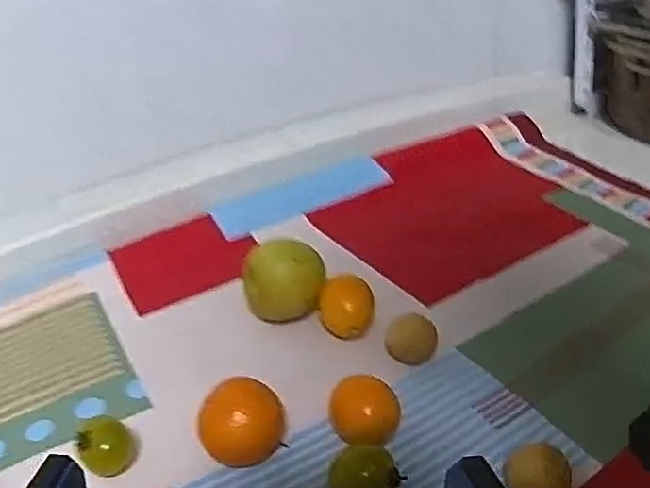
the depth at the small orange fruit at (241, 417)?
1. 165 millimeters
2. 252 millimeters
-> 2
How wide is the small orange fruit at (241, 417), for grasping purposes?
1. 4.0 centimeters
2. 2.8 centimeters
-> 1
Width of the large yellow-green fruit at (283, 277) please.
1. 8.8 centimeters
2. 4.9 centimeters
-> 2
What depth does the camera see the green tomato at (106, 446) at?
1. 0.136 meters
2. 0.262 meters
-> 2
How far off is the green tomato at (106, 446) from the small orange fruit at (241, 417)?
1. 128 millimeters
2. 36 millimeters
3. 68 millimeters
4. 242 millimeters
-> 3
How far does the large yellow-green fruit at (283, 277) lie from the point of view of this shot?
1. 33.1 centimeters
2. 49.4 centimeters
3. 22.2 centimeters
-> 1
